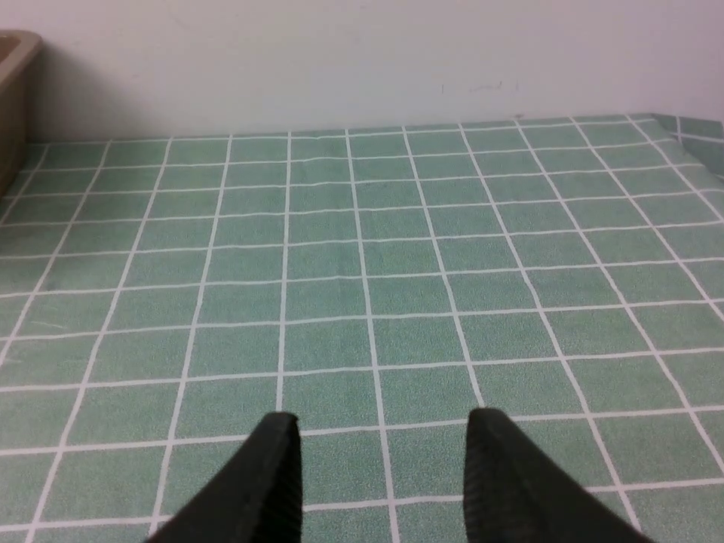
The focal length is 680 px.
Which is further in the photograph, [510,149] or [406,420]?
[510,149]

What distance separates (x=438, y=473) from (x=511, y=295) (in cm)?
13.8

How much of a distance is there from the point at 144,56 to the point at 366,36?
0.578 ft

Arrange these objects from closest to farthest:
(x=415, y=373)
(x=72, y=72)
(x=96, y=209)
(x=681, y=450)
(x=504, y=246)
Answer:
(x=681, y=450)
(x=415, y=373)
(x=504, y=246)
(x=96, y=209)
(x=72, y=72)

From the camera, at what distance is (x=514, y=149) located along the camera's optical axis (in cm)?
55.5

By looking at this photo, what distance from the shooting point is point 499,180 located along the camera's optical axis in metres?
0.514

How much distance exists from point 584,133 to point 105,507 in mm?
466

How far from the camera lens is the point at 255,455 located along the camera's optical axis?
0.318 feet

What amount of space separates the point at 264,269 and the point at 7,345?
5.76 inches

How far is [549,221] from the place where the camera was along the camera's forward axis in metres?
0.466

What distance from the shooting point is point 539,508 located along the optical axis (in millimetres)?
83

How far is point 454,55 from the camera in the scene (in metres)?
0.567

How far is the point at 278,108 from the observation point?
0.581 m

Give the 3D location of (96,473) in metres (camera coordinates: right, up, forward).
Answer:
(-0.115, -0.088, 0.297)

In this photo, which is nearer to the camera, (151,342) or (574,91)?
(151,342)

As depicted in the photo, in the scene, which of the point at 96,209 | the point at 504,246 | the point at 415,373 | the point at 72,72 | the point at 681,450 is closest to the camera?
the point at 681,450

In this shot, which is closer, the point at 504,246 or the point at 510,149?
the point at 504,246

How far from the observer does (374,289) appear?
0.404m

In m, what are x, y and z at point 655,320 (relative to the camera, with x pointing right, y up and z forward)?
(0.162, -0.027, 0.379)

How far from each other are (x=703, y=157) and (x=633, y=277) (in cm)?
25.1

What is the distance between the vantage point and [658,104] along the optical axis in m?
0.608

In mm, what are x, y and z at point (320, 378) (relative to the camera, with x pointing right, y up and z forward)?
(-21, -54, 343)

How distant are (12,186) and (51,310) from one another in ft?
0.566
